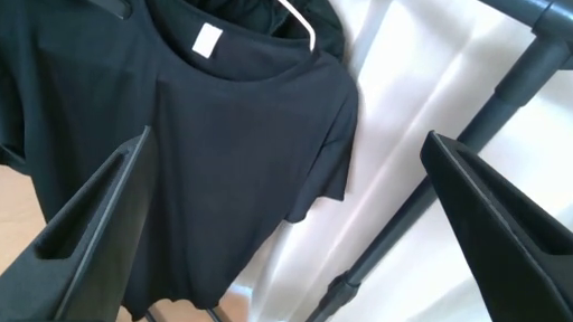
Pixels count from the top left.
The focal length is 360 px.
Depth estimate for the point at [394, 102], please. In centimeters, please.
Approximately 54.1cm

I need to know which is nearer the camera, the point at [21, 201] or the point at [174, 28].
The point at [174, 28]

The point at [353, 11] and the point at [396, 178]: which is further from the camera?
The point at [396, 178]

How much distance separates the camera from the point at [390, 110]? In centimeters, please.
Approximately 55.1cm

